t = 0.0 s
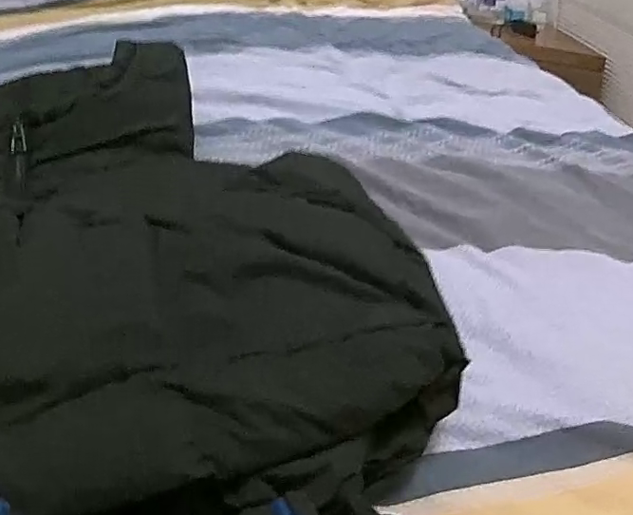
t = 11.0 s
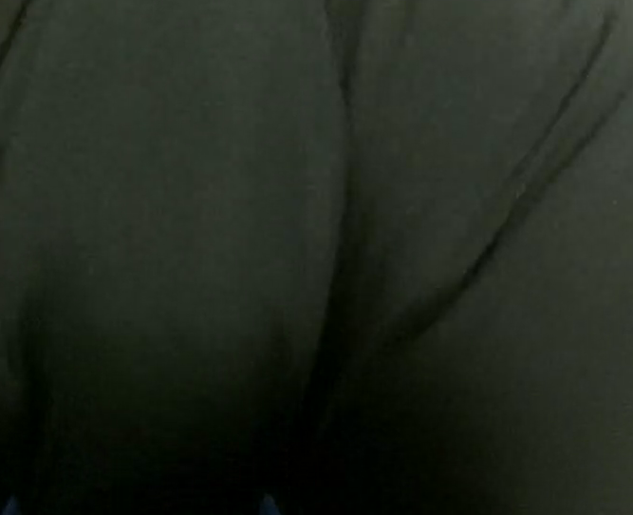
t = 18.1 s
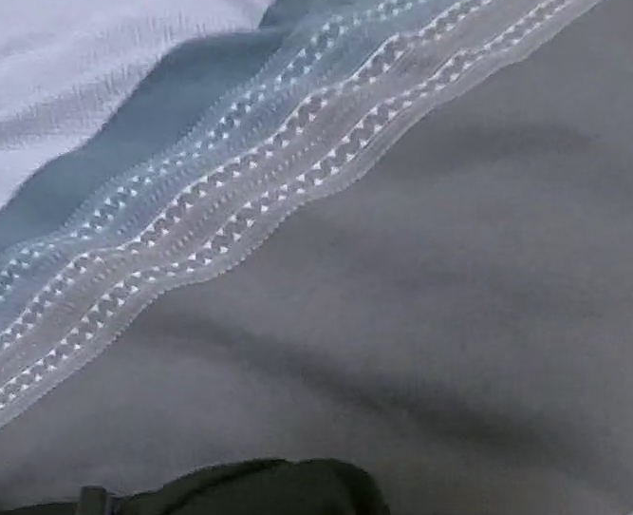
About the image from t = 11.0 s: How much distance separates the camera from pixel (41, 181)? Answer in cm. 8cm.
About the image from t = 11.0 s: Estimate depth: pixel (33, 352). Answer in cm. 9cm.
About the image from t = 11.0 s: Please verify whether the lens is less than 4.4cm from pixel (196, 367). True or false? False.
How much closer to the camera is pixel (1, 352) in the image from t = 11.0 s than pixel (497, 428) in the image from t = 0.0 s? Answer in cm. 22cm.
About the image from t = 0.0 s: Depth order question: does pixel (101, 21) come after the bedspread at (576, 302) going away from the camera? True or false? True.
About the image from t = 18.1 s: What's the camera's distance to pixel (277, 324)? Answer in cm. 20cm.
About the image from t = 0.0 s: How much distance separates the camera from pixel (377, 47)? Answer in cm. 93cm.
